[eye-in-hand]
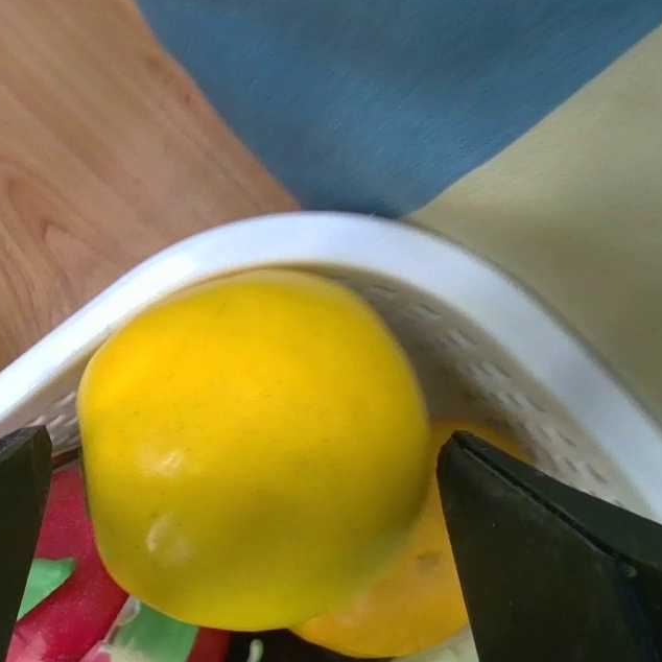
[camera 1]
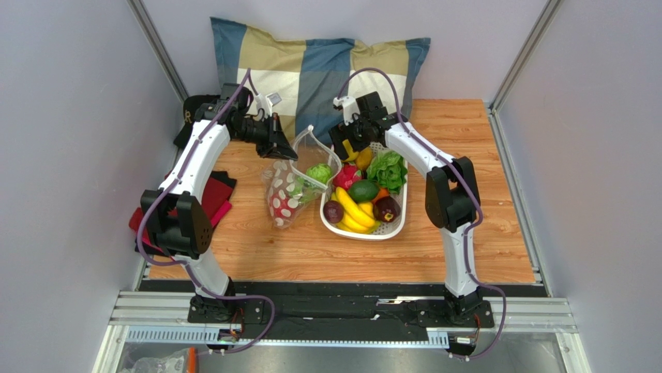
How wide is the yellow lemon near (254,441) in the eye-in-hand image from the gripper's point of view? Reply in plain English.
Roughly 66 millimetres.
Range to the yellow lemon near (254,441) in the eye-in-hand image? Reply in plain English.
114 millimetres from the camera.
